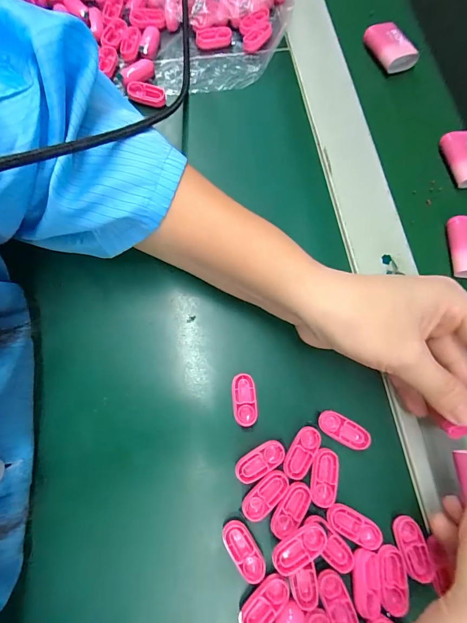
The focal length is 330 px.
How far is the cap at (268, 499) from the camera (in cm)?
20.7
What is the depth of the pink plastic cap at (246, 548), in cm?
20.2
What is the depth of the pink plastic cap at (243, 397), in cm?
22.6
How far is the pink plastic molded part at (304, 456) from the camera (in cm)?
21.6
